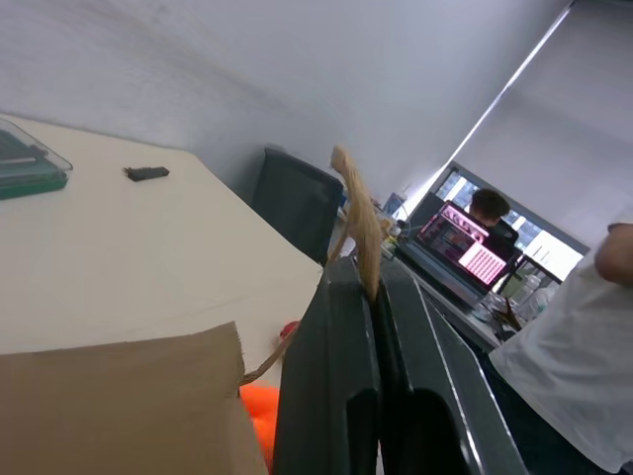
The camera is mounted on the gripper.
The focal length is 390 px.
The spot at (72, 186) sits 47.9 cm from the camera.
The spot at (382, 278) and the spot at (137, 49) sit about 79.5 cm from each other.
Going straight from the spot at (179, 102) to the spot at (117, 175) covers 36.9 cm.
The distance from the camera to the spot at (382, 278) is 7.4 cm.
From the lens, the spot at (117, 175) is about 56.5 cm away.
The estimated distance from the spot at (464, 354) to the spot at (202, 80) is 93.6 cm.
